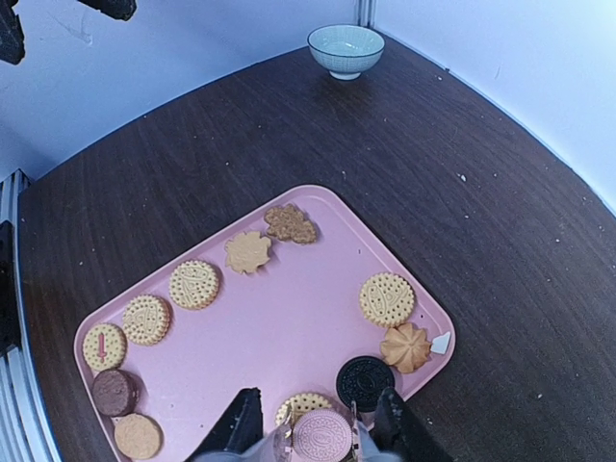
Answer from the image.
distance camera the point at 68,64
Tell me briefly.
The camera is 0.345 meters from the point at 68,64.

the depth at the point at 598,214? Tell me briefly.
That's 0.324 meters.

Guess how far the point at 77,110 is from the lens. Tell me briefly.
Around 0.403 meters.

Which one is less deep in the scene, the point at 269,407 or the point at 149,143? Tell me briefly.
It looks like the point at 269,407 is nearer.

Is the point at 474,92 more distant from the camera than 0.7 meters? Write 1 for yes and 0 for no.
0

